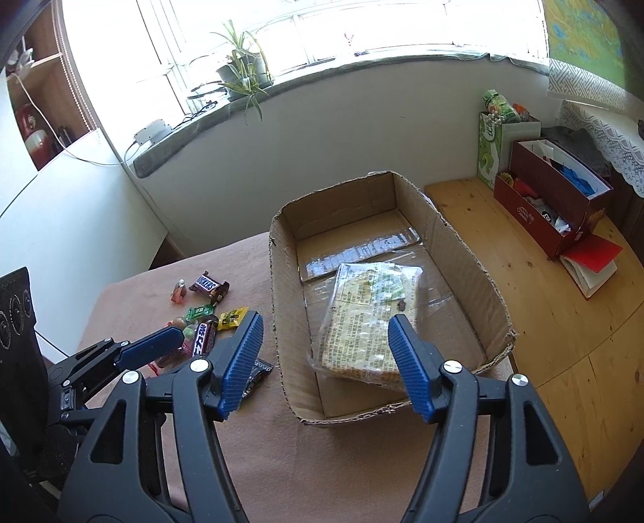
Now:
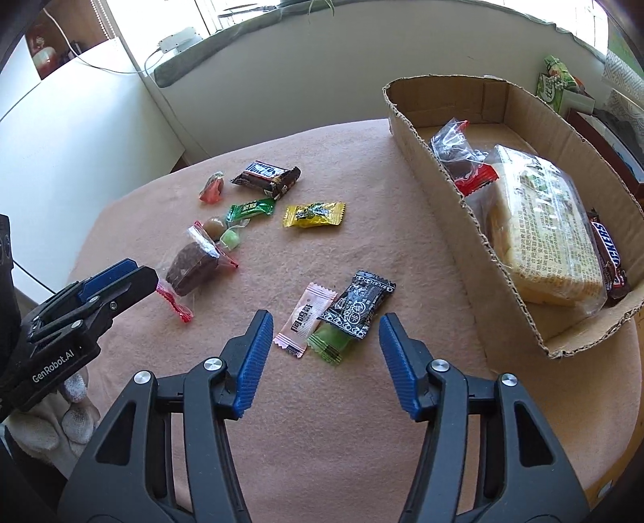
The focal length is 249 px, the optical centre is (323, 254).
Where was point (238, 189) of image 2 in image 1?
[194, 295]
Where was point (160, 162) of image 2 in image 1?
[146, 246]
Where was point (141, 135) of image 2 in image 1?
[128, 222]
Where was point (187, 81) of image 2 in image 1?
[161, 173]
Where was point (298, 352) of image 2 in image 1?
hidden
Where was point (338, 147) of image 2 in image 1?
[256, 259]
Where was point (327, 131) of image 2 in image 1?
[253, 243]
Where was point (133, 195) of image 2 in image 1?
[125, 284]
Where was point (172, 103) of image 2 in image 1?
[151, 193]
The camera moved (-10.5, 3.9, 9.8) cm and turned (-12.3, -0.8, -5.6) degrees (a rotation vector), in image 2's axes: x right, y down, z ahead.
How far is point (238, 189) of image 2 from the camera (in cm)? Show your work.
In image 1: (194, 295)
Lens distortion: too large to triangulate
Depth by eye ≈ 25.5 cm
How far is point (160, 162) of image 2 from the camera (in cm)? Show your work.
In image 1: (146, 246)
Lens distortion: too large to triangulate
Depth by eye ≈ 60.5 cm
